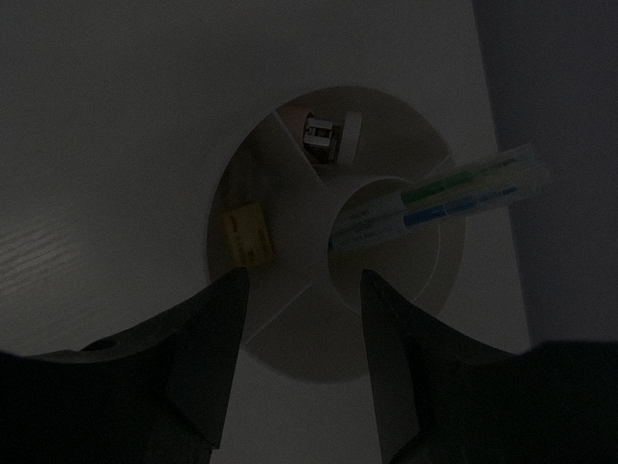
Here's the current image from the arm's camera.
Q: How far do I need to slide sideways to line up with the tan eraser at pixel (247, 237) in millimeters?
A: left 31 mm
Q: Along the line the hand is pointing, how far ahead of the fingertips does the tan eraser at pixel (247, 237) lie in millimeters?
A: 41 mm
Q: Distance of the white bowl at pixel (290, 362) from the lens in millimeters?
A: 195 mm
